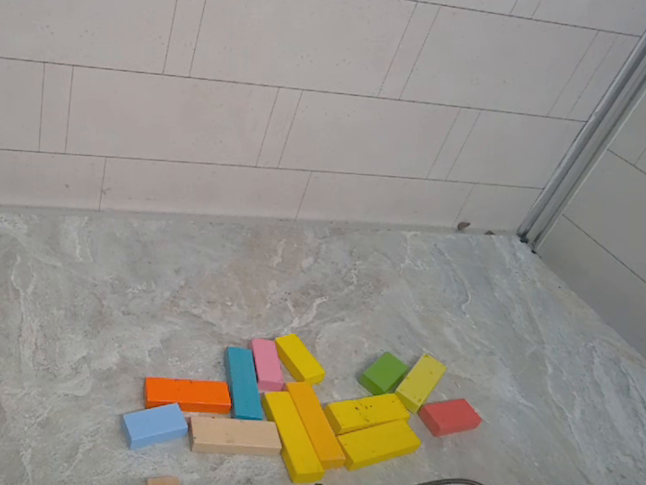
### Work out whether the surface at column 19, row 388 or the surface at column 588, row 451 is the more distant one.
The surface at column 588, row 451.

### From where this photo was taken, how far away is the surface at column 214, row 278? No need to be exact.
72 centimeters.

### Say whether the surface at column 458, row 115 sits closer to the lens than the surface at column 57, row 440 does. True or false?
False.

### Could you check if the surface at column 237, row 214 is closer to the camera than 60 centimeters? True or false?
False.

